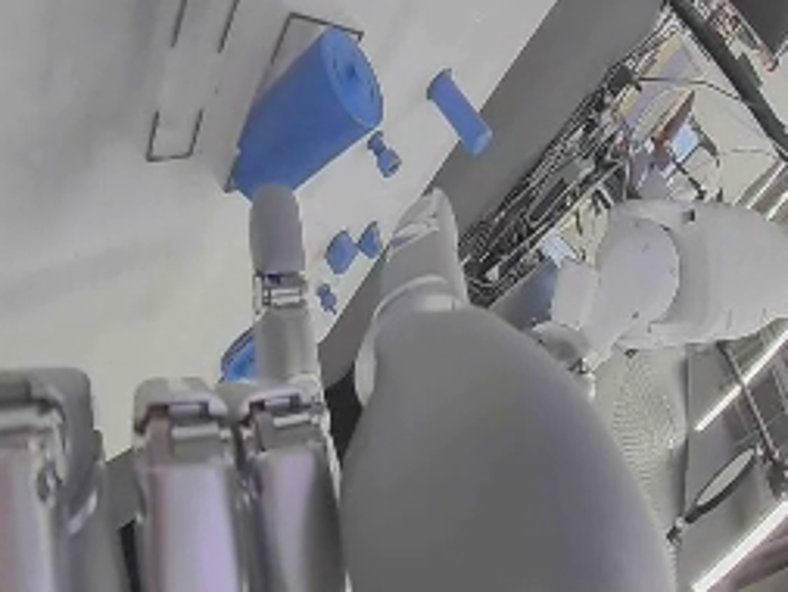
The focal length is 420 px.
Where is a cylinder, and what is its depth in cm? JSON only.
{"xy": [328, 98], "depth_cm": 13.3}
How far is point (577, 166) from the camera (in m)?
0.681
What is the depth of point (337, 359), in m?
0.688
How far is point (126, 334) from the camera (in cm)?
21.3
